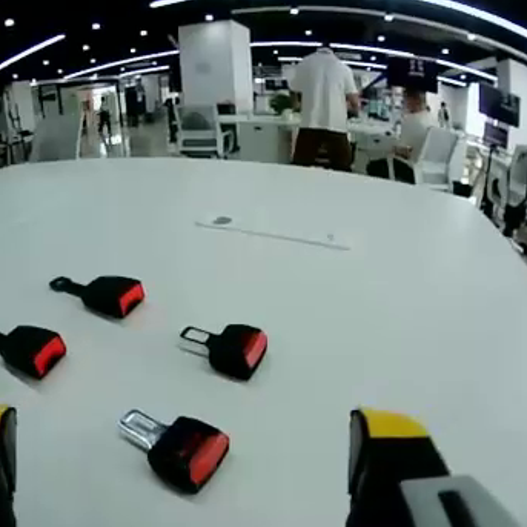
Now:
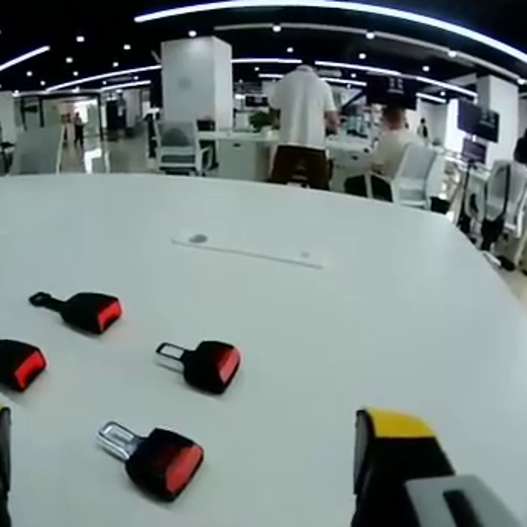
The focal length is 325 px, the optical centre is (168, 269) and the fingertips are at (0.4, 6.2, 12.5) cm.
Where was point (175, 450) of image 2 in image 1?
[200, 440]
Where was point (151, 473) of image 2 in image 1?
[174, 464]
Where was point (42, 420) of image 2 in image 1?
[62, 407]
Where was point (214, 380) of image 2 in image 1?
[240, 365]
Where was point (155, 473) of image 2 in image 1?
[179, 463]
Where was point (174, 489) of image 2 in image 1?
[198, 480]
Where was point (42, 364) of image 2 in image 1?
[62, 351]
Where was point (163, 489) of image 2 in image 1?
[187, 480]
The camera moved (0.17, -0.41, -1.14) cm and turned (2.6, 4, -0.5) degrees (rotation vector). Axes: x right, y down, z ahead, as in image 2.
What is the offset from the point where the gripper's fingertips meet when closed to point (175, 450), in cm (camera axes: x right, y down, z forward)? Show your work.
Same point in image 1: (200, 440)
Lens distortion: too large to triangulate
Depth ≈ 21.9 cm
Right of the camera ≈ 0.6 cm
Down from the camera ≈ 13.8 cm
From the fingertips = (right, down, depth) - fingertips = (0.6, 13.8, 21.9) - (0.4, 6.2, 12.5) = (0.2, 7.6, 9.4) cm
Between the fingers? no
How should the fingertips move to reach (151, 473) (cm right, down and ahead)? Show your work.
Same point in image 1: (174, 464)
Lens distortion: too large to triangulate
Depth ≈ 20.3 cm
Right of the camera ≈ -1.2 cm
Down from the camera ≈ 14.9 cm
From the fingertips = (right, down, depth) - fingertips = (-1.2, 14.9, 20.3) - (0.4, 6.2, 12.5) = (-1.6, 8.7, 7.8) cm
Between the fingers? no
